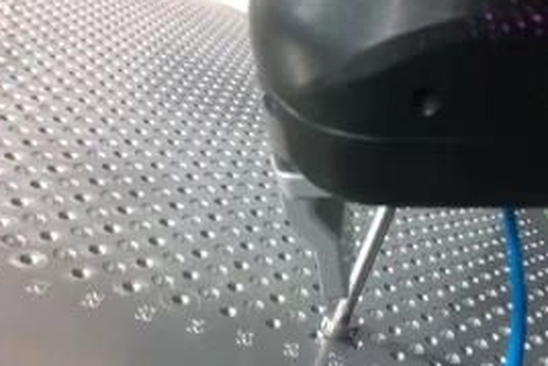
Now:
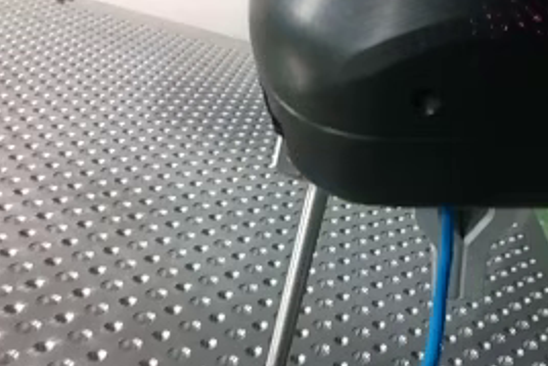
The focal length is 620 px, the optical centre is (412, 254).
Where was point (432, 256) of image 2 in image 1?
[456, 229]
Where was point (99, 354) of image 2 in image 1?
[192, 275]
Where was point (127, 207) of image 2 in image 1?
[190, 157]
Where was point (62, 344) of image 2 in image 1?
[160, 263]
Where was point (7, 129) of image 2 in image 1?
[69, 76]
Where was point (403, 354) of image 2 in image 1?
[442, 305]
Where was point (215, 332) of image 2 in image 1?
[285, 268]
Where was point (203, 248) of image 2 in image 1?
[261, 199]
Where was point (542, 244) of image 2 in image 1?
out of view
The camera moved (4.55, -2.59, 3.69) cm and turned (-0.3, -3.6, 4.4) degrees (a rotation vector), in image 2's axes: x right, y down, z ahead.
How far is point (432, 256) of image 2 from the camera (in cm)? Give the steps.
In image 1: (456, 229)
Lens distortion: small
Corrected for the turn = (456, 229) rotated by (0.3, 3.6, -4.4) degrees = (493, 221)
Shift in x = 493 - 432 = 61 px
Pixels from centre = 493 - 412 = 81 px
Depth = (focal length · move right - pixels from centre · move ahead) / shift = (620 · 4.55 - 81 · 3.69) / 61 = (2821 - 298.89) / 61 = 2522.11 / 61 = 41.3 cm
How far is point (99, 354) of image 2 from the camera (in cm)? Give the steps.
In image 1: (192, 275)
Lens distortion: small
Corrected for the turn = (192, 275) rotated by (0.3, 3.6, -4.4) degrees = (237, 286)
Shift in x = 237 - 99 = 138 px
Pixels from centre = 237 - 412 = -175 px
Depth = (focal length · move right - pixels from centre · move ahead) / shift = (620 · 4.55 - (-175) · 3.69) / 138 = (2821 - (-645.75)) / 138 = 3466.75 / 138 = 25.1 cm
